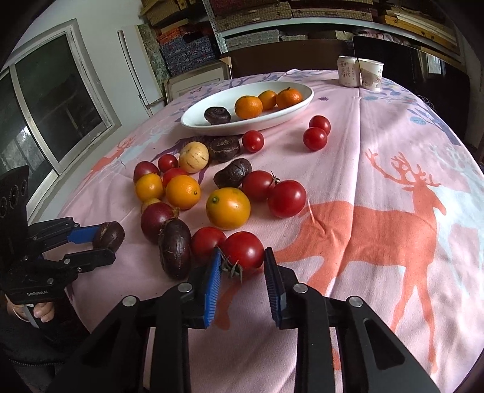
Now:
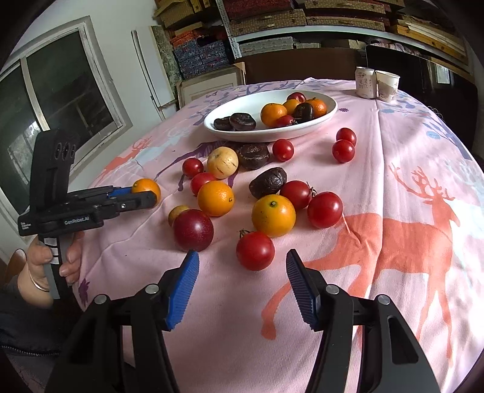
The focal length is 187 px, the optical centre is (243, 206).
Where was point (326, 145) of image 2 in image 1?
[299, 134]
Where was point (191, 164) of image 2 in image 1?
[165, 160]
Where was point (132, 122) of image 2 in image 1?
[120, 122]
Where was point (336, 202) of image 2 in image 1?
[298, 191]
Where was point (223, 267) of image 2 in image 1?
hidden
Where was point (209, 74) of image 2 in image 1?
[196, 70]
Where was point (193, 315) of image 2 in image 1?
hidden
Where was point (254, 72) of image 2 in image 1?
[240, 66]
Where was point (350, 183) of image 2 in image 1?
[320, 171]
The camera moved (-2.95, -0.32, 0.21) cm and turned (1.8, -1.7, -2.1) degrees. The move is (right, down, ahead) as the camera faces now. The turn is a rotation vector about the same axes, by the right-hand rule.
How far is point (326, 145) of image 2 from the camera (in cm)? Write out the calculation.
Same point in image 1: (299, 134)
Lens distortion: too large to triangulate
Depth by eye ~ 24.1 cm
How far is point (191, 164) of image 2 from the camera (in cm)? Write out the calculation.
Same point in image 1: (165, 160)
Lens distortion: too large to triangulate
Depth by eye ~ 24.6 cm
